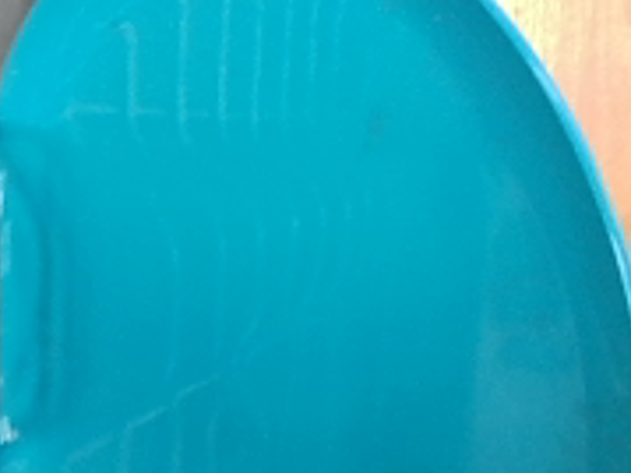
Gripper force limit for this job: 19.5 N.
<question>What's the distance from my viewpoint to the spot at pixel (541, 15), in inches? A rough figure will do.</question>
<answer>about 13 inches</answer>
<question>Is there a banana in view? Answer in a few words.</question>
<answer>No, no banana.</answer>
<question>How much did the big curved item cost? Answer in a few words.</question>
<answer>Can't tell from the photo.</answer>
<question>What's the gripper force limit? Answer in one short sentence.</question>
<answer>The gripper force limit is 19.5 N.</answer>
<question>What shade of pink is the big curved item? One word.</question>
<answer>Turquoise.</answer>
